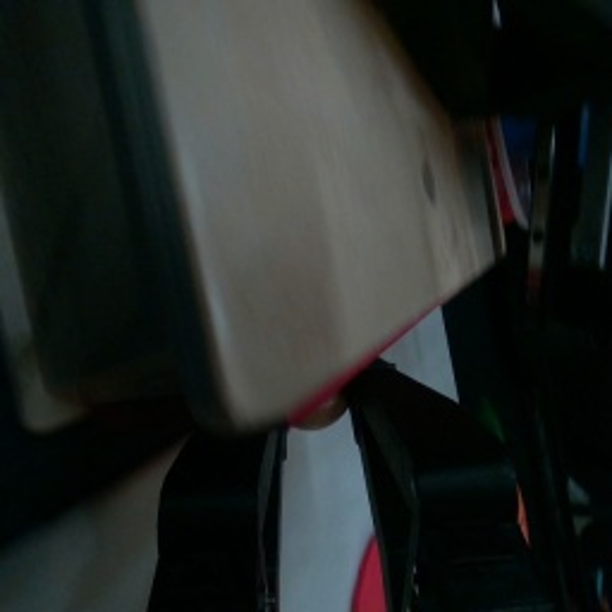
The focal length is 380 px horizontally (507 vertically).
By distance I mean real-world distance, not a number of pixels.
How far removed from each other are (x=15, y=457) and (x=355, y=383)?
0.096m

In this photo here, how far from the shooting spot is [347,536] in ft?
0.628

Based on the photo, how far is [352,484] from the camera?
200 mm

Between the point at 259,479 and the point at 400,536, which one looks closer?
the point at 259,479

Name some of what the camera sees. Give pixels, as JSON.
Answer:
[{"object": "red drawer knob", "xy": [326, 412]}, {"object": "box", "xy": [285, 192]}]

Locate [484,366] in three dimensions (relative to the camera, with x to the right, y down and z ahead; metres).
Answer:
(0.195, 0.046, 0.413)

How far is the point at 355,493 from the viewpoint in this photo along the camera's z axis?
0.200 meters

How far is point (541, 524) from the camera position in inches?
19.76

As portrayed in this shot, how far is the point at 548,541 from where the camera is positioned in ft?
1.672

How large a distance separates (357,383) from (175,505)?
6.1 centimetres

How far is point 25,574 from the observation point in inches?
3.90

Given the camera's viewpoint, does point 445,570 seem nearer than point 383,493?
Yes

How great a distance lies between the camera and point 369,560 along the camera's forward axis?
7.90 inches

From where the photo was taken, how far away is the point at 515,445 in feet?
1.517

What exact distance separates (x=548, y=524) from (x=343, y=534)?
47.3 centimetres

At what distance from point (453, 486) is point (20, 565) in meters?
0.111

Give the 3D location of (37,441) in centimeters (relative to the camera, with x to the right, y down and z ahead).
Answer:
(-7.7, 2.8, 10.4)

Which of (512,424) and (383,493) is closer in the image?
(383,493)
